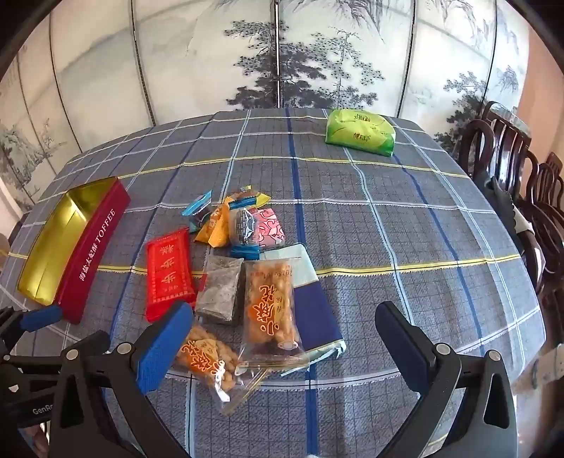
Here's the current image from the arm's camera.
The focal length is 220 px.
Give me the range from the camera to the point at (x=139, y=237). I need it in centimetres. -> Roughly 24.8 cm
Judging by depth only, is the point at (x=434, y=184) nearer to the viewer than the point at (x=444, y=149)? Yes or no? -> Yes
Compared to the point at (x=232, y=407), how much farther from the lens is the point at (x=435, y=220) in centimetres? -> Roughly 13.4 cm
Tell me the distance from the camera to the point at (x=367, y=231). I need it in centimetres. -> Roughly 25.1 cm
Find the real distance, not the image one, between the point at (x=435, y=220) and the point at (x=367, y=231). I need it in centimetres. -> Roughly 12.4 cm
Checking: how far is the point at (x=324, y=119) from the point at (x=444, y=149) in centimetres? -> Roughly 78.0 cm
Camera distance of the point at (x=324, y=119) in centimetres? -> Roughly 47.2 cm
